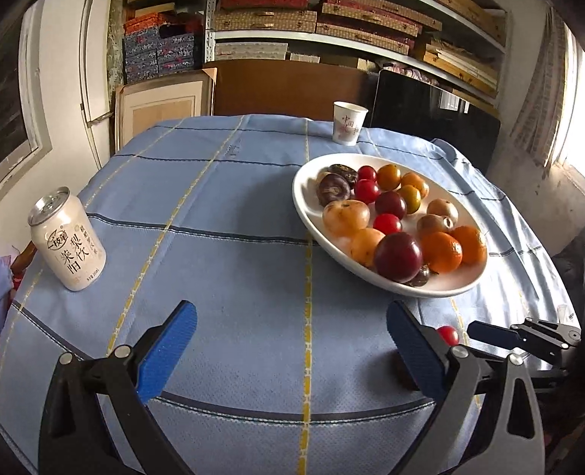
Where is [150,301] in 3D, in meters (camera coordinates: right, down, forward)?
(-0.123, 0.056, 0.171)

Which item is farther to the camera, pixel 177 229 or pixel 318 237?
pixel 177 229

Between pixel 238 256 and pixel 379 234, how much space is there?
0.436 ft

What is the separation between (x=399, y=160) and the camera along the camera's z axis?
44.3cm

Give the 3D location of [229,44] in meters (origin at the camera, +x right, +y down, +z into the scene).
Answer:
(-0.343, -1.052, 0.906)

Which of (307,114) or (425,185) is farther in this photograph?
(307,114)

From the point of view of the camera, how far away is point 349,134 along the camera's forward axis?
44.1cm

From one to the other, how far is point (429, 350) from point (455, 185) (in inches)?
18.82

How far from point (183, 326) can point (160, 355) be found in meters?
0.024

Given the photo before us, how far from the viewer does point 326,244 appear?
0.622 feet

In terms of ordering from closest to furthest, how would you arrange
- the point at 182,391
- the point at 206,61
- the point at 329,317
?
the point at 182,391, the point at 329,317, the point at 206,61

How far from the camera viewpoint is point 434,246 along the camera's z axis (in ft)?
0.654

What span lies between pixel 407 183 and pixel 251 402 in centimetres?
31.5

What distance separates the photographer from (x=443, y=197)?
0.301m

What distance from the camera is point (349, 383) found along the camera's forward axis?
14.2 centimetres

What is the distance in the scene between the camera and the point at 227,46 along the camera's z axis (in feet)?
3.006

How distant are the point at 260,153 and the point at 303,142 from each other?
10.7cm

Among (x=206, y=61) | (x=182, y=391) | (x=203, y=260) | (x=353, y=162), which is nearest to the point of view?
(x=182, y=391)

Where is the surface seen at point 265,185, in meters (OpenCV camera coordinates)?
(-0.036, -0.071, 0.310)

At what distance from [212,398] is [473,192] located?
21.15 inches

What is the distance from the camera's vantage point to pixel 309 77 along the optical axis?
101.9 cm

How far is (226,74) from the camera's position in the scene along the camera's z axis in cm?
98.7

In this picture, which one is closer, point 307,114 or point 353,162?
point 353,162
